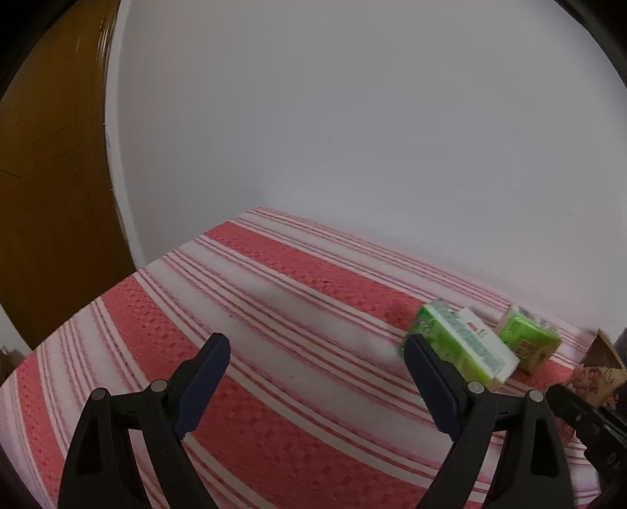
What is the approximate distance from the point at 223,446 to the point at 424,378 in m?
0.128

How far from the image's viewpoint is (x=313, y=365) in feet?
0.565

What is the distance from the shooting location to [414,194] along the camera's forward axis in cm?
26.9

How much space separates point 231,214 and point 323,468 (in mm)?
447

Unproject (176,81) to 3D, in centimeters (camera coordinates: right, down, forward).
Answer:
(-31.6, -41.8, 36.1)

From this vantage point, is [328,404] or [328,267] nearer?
[328,404]

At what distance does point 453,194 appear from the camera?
0.790ft

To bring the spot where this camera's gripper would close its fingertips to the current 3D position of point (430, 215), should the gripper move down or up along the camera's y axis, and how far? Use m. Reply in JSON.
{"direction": "up", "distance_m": 0.095}

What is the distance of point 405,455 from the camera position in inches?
4.37

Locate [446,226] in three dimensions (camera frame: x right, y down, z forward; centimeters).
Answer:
(16.5, -4.6, 26.4)

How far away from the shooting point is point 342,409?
14.2 centimetres

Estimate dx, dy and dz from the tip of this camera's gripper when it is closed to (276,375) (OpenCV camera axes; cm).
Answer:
(-2.8, 4.8, 3.2)

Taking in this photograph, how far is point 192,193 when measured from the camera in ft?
1.618

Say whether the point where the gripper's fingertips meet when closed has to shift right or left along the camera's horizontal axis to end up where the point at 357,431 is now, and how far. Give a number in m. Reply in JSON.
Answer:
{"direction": "right", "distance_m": 0.029}

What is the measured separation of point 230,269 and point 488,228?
0.311 m

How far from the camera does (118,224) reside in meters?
0.755

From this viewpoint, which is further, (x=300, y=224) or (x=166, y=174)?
(x=166, y=174)

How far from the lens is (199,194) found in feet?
1.574

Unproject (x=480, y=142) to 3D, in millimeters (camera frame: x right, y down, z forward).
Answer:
(183, -133, 193)

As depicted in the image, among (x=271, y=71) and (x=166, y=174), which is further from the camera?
(x=166, y=174)

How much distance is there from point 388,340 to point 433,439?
0.315ft

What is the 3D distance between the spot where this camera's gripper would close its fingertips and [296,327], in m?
0.077

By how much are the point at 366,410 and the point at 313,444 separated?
4.5 centimetres

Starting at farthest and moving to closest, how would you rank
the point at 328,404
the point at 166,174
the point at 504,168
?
the point at 166,174
the point at 504,168
the point at 328,404

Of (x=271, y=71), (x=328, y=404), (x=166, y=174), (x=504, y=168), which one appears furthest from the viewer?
(x=166, y=174)

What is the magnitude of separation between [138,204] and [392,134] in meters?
0.866

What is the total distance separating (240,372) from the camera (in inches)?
6.35
